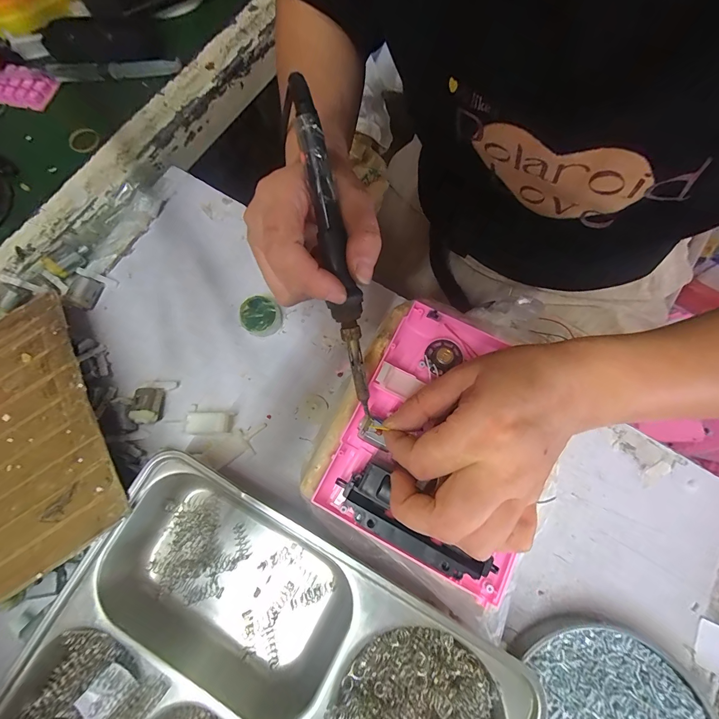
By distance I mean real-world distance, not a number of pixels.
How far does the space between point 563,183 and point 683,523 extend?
26.5cm

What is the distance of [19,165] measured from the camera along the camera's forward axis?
1.161 feet

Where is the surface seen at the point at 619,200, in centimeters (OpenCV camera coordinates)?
(15.4, -9.4, 20.4)

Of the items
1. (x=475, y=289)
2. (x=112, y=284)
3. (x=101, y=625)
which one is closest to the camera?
(x=101, y=625)

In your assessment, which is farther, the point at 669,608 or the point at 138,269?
the point at 138,269

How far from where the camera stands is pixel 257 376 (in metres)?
0.295

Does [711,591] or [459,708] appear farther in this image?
[711,591]

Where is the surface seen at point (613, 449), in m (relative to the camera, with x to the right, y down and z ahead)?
(0.203, 0.072, 0.275)

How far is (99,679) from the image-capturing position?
205 mm

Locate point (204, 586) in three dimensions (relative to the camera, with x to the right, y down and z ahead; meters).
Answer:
(-0.111, 0.162, 0.247)

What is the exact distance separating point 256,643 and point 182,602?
0.195 ft

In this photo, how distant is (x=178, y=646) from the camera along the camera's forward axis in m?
0.237

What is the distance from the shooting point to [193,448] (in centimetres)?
27.9

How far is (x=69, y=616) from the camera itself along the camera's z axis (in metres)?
0.215

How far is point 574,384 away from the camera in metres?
0.189

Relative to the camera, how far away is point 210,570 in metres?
0.249

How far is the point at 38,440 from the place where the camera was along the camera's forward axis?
24.0 centimetres

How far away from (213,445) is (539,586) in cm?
26.9

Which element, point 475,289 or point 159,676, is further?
point 475,289

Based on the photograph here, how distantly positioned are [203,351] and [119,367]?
72 mm

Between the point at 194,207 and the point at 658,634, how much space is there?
51.2cm

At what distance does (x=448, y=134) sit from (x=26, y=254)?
42.1cm

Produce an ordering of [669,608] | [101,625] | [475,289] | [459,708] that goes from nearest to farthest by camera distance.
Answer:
[459,708], [101,625], [669,608], [475,289]
